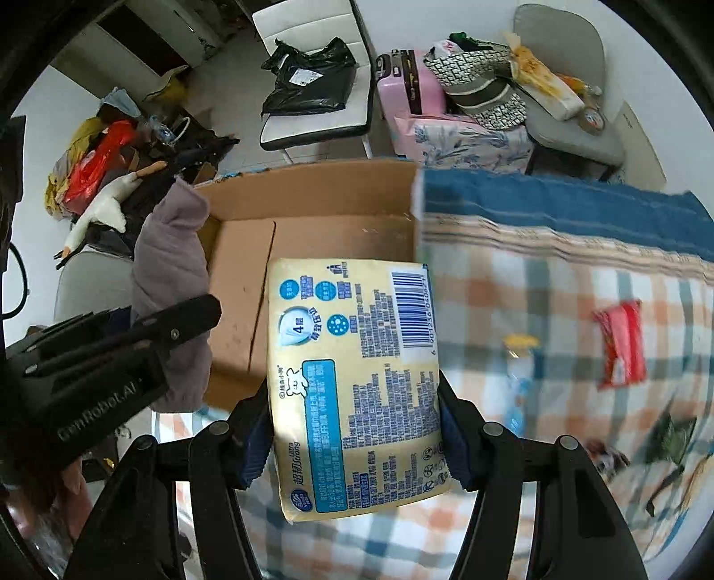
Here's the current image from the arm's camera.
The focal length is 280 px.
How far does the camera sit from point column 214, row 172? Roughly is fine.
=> Approx. 58 inches
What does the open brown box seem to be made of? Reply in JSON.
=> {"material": "cardboard"}
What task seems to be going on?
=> Items seem to be getting picked up and packed into an open box.
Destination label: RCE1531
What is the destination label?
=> The destination label is RCE1531.
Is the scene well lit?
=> Yes, the scene is bright enough for most objects to be seen clearly.
